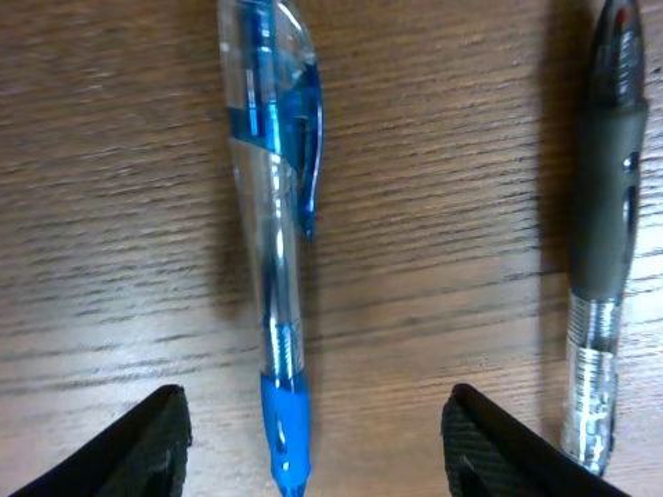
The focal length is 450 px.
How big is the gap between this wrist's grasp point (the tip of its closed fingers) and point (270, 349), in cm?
1.7

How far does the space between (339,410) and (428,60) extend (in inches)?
3.53

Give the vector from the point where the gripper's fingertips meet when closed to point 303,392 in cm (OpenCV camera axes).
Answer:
(-0.5, 0.1, 1.3)

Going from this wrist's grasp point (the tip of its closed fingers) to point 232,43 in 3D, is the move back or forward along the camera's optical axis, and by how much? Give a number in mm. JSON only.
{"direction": "back", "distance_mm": 23}

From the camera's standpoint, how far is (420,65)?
0.260 ft

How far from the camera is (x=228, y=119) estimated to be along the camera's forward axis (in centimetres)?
8.2

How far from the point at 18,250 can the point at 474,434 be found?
0.324 ft

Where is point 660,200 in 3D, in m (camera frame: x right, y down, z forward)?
(0.068, -0.010, 0.093)

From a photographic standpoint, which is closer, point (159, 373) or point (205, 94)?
point (205, 94)

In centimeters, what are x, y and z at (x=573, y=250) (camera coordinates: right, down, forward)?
(4.9, 0.0, 9.2)

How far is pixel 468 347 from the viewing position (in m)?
0.11

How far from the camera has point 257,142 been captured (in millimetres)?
77

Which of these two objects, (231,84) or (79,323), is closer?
(231,84)

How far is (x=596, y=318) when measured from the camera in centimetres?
9.5

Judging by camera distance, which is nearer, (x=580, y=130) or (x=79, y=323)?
(x=580, y=130)

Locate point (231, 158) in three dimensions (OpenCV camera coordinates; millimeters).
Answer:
(-19, -17, 86)

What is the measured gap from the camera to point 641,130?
7.8 cm

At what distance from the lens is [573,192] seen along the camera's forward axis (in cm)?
8.7

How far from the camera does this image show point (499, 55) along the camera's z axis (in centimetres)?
7.9

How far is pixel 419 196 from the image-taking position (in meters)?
0.09

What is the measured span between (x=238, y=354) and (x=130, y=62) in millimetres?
69

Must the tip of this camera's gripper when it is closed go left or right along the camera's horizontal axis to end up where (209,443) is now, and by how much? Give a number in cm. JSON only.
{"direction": "left", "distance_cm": 3.3}

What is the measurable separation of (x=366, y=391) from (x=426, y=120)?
0.07m

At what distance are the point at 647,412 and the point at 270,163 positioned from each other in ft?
0.41

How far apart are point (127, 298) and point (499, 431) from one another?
0.08 m
